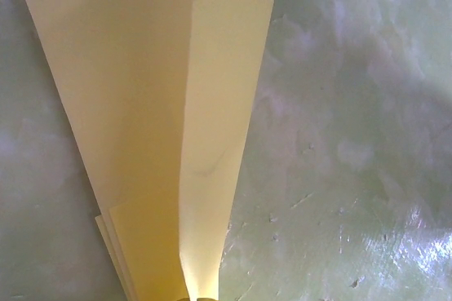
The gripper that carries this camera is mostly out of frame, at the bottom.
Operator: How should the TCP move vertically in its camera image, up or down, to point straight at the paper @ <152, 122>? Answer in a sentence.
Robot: To face the paper @ <152, 122> head-on, the arm should shift in its camera frame up.
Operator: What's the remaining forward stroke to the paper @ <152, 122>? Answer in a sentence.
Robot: Moving straight along its axis, the tool tip reaches the level of the paper @ <152, 122> after 0.030m.
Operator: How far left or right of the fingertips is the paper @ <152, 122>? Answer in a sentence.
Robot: Laterally, the paper @ <152, 122> lies away from the gripper tips by 0.014m left.
